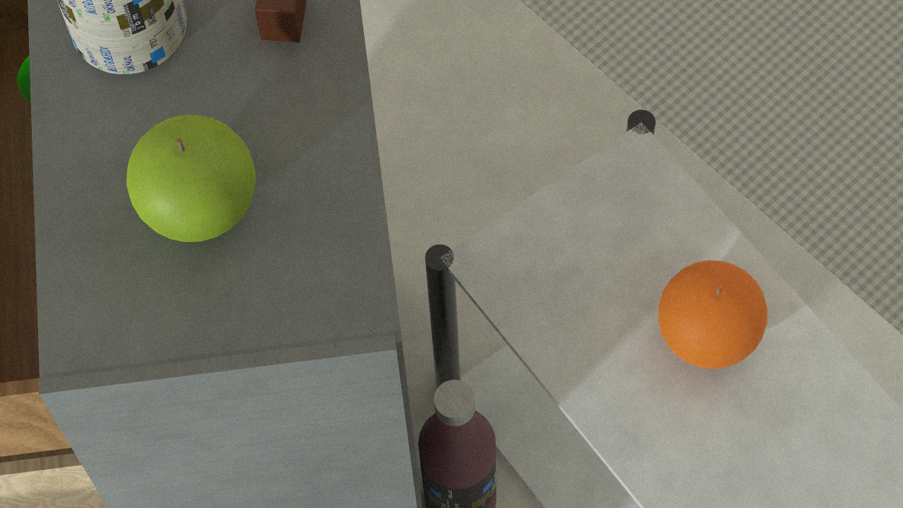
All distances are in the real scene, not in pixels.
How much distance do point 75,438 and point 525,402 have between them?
0.63m

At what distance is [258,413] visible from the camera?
1.04 m

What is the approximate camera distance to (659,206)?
139.7 cm

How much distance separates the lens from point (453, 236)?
1.68 metres

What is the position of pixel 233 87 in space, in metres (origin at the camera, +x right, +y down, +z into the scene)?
(-0.123, -0.094, 1.055)

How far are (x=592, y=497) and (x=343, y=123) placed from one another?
61.6 centimetres

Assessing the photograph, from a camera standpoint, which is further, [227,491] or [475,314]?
[475,314]

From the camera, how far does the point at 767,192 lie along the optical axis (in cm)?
240.5

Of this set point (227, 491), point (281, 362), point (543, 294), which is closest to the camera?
point (281, 362)

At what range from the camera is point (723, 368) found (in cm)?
133.9

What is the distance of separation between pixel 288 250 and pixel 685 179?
47.8 centimetres

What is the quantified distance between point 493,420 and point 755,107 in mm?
993

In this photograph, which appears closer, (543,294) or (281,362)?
(281,362)

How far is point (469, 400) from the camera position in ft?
4.48

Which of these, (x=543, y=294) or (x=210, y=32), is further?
(x=543, y=294)

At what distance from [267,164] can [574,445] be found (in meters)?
0.63

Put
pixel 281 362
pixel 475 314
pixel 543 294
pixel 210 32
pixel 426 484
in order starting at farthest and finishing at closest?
pixel 475 314, pixel 426 484, pixel 543 294, pixel 210 32, pixel 281 362

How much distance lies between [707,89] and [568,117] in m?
0.78

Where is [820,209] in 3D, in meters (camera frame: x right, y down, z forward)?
(0.471, -0.057, 2.393)

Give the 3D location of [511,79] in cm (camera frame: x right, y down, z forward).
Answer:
(5.6, -16.3, 175.1)

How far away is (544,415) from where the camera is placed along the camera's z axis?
159.8 centimetres

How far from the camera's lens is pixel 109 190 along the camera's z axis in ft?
3.38

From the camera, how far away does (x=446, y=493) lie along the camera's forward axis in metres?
1.47
